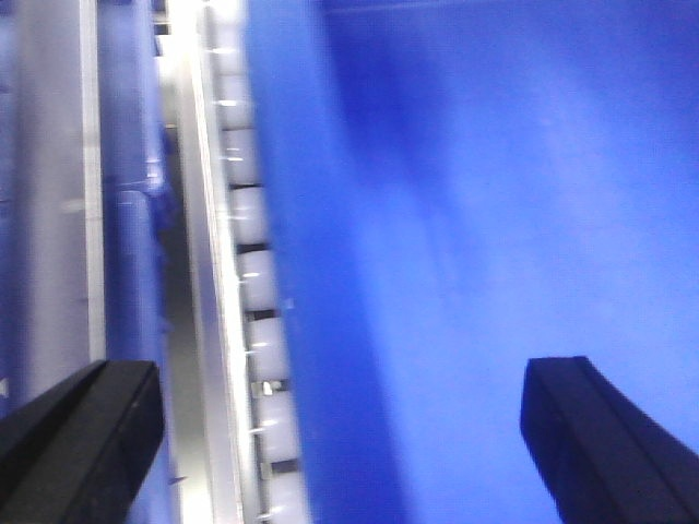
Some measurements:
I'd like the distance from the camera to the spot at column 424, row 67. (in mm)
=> approx. 317 mm
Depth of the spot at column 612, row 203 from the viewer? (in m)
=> approx. 0.293 m
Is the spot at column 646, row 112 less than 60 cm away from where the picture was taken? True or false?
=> true
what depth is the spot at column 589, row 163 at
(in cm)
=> approx. 30.0 cm
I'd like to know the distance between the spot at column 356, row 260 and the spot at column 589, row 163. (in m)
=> approx. 0.202 m
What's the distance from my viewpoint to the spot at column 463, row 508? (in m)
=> approx. 0.242 m
